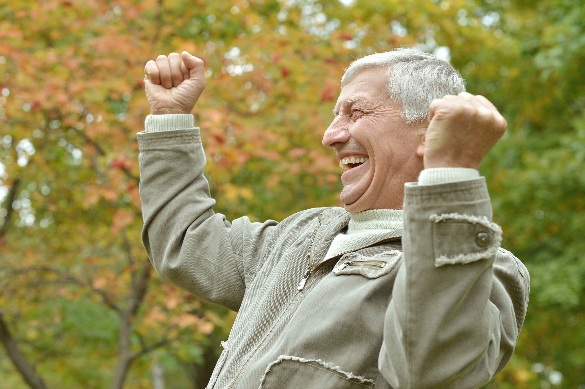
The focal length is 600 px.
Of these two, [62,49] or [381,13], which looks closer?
[62,49]

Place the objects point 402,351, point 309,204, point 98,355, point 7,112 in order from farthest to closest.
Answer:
1. point 98,355
2. point 309,204
3. point 7,112
4. point 402,351

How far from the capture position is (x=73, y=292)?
583 centimetres

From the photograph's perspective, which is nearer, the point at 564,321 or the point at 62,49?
the point at 62,49

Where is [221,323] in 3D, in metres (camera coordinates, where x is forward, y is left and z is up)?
(5.54, 0.66, -1.19)

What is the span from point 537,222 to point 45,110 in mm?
7051

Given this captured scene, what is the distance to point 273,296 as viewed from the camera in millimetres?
1629

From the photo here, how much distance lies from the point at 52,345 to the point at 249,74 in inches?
177

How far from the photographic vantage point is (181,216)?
6.21 ft

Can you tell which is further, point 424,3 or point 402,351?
point 424,3

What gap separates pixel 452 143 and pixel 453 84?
578 mm

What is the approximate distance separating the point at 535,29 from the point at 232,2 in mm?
5368

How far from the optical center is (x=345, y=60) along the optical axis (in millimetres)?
5754

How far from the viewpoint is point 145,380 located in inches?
393

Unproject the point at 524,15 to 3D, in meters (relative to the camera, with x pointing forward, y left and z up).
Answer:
(9.55, -3.68, 2.84)

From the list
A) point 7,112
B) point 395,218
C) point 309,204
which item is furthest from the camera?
point 309,204

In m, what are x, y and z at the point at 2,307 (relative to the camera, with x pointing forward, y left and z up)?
(5.74, 2.76, -1.08)

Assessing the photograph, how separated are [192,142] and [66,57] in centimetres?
362

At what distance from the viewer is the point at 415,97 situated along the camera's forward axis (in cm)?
160

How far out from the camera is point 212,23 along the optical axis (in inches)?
240

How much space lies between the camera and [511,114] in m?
10.0

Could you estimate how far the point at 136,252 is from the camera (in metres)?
5.56

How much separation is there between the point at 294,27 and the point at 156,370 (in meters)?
5.91
